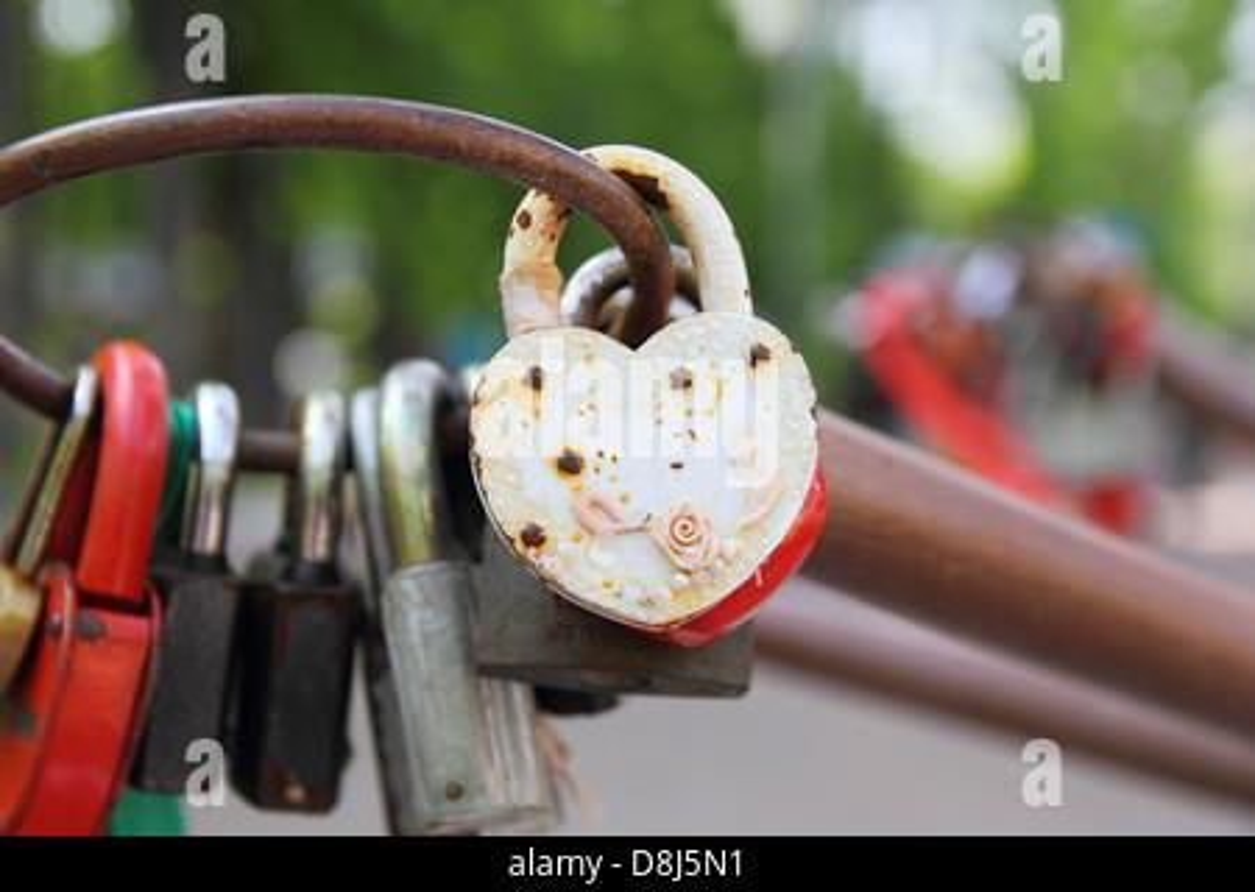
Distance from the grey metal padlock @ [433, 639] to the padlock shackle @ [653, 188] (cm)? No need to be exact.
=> 9 cm
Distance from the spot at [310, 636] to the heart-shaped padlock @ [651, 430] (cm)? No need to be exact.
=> 9 cm
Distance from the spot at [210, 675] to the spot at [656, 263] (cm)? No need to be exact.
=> 12 cm
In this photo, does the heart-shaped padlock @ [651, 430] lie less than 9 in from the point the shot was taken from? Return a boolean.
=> false
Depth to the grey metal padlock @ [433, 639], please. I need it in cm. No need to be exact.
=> 40 cm
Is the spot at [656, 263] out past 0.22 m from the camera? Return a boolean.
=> true
